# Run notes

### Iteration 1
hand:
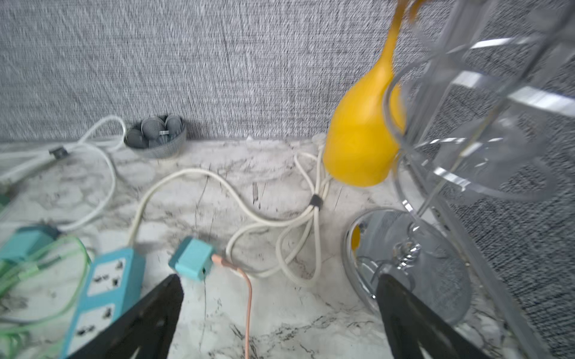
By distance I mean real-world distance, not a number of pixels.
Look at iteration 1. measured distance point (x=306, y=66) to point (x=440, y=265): 362 mm
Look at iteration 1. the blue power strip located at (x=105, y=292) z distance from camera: 227 mm

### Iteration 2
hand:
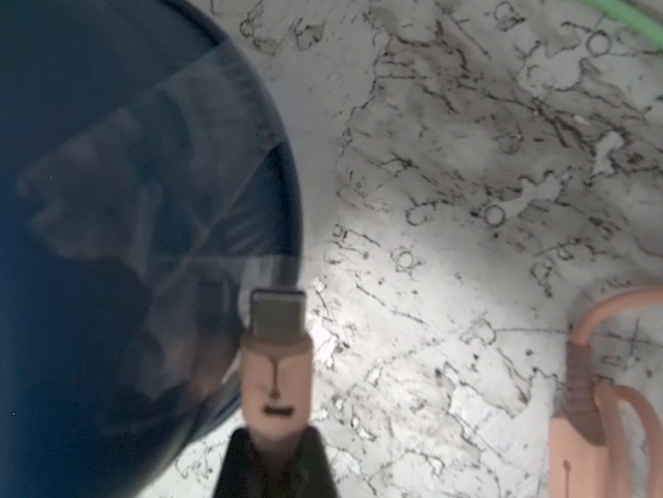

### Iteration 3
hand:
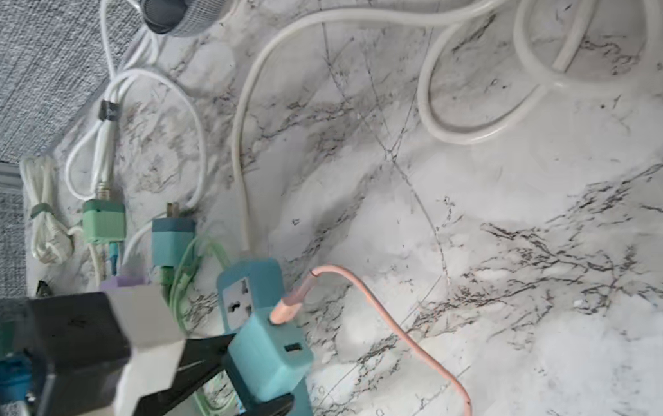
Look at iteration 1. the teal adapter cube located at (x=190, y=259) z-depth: 253 mm
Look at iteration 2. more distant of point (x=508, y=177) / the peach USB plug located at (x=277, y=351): Point (x=508, y=177)
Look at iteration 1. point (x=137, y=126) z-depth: 416 mm
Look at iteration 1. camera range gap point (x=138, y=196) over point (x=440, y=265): 107 mm
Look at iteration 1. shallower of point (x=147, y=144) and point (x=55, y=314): Point (x=55, y=314)
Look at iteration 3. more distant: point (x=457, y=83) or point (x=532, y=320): Point (x=457, y=83)
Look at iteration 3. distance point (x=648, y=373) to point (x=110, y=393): 236 mm
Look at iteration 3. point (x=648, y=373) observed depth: 195 mm
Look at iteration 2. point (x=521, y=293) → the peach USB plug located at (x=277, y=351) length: 91 mm
